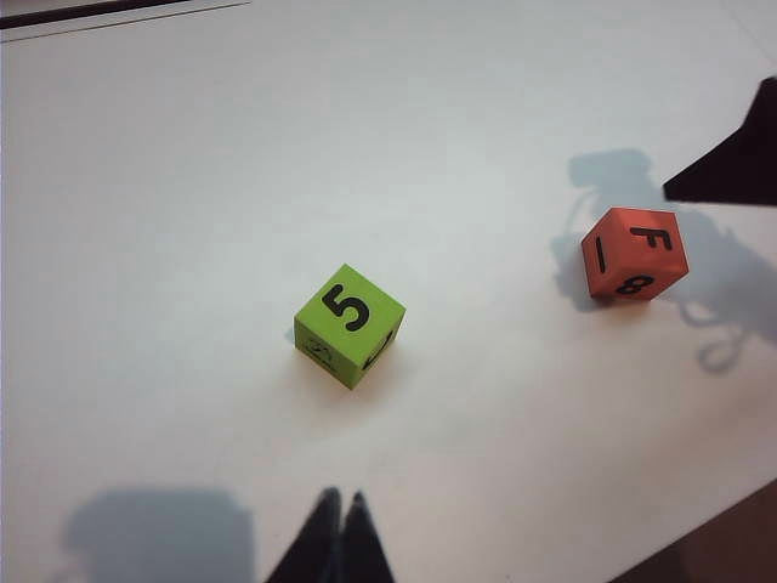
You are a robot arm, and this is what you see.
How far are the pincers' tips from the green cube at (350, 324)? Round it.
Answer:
0.25 m
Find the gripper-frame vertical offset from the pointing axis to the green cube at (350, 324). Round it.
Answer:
down: 0.10 m
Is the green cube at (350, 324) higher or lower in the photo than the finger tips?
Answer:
higher
